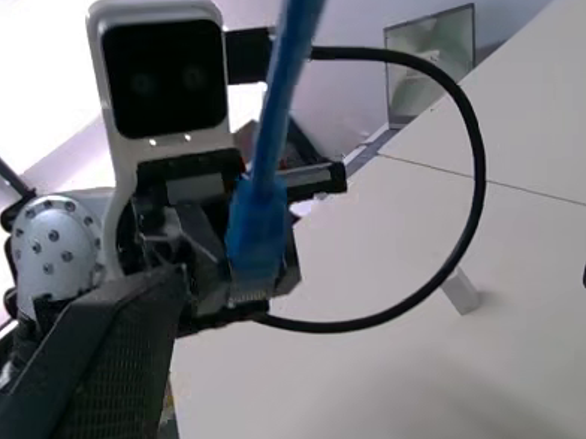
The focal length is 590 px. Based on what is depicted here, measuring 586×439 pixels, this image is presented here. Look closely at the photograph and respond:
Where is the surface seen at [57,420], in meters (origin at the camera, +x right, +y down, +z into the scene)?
(-0.023, 0.020, 0.059)

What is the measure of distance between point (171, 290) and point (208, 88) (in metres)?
0.136

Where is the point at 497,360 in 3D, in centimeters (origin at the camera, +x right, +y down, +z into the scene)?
(13.1, 9.1, 36.9)

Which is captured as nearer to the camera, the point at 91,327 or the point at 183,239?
the point at 91,327

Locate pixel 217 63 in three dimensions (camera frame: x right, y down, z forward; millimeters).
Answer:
(-27, -56, 215)

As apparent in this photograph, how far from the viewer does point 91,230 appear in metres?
0.303

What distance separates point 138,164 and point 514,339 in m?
0.270

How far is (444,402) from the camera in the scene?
0.369 m

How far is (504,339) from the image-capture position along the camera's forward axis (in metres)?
0.379

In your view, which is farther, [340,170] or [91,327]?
[340,170]

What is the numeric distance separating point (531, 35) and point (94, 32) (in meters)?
0.728

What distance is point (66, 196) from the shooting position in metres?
0.309

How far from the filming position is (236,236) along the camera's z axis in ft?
0.467

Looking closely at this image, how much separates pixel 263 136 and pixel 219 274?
0.062m

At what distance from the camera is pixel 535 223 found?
45.9 cm

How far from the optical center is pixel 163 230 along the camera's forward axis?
0.671 feet

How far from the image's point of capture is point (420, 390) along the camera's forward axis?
15.35 inches

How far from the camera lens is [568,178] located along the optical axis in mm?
483

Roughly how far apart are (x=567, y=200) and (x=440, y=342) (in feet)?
0.528

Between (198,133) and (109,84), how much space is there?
35mm
